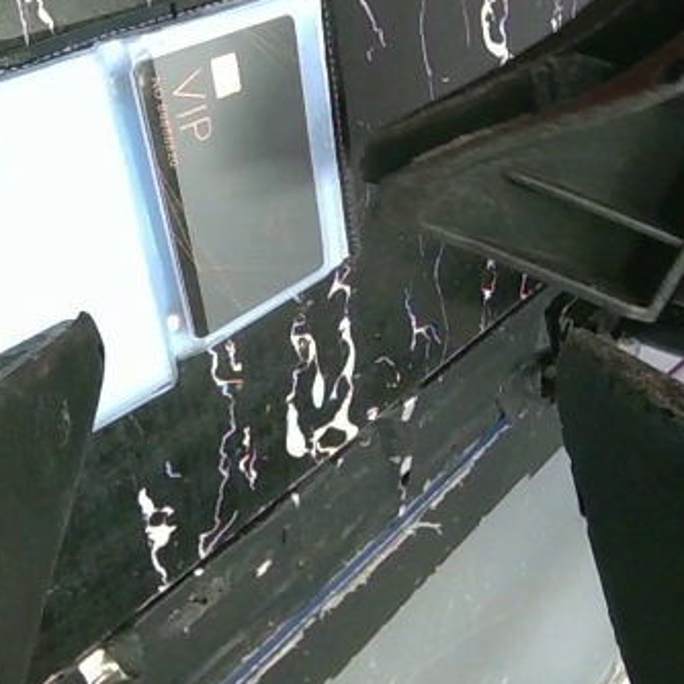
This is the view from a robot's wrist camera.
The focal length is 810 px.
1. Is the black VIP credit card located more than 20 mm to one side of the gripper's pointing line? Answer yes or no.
Yes
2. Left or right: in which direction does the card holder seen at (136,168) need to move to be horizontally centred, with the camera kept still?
Right
